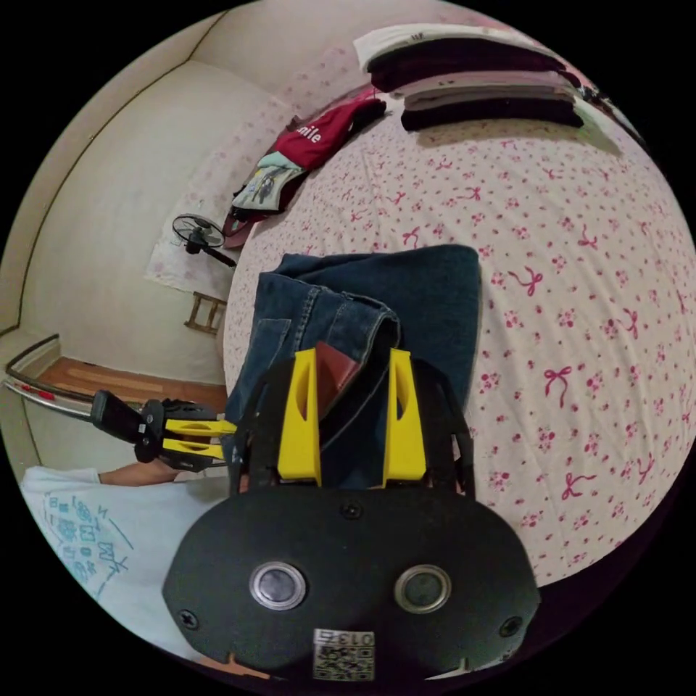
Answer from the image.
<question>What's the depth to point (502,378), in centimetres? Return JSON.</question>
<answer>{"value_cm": 14.3}</answer>
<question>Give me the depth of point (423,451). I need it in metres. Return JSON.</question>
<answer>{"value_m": 0.066}</answer>
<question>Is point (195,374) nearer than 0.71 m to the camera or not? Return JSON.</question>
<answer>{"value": false}</answer>
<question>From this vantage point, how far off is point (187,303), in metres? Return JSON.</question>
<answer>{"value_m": 1.419}</answer>
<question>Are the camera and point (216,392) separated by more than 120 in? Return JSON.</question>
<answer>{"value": false}</answer>
